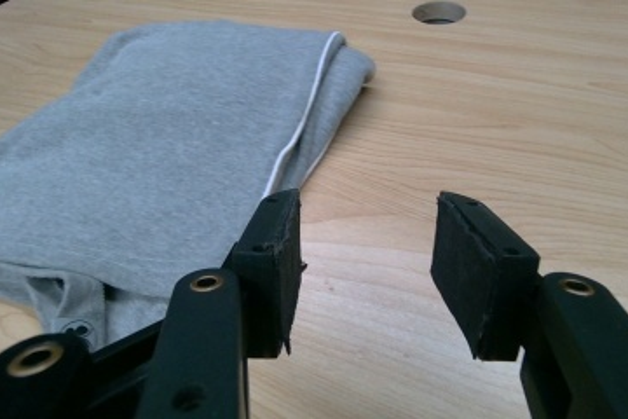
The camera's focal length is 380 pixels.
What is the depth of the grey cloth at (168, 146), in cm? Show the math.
Physical span ≈ 24.1 cm
Opposite edges: (0, 295), (303, 29)
Span in the image = √((303 - 0)² + (295 - 29)²) = 403 px
Distance = focal length · physical span / span in the image = 380 · 24.1 / 403 = 22.7 cm
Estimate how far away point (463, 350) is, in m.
0.16
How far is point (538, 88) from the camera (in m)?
0.27
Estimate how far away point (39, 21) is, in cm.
44.1
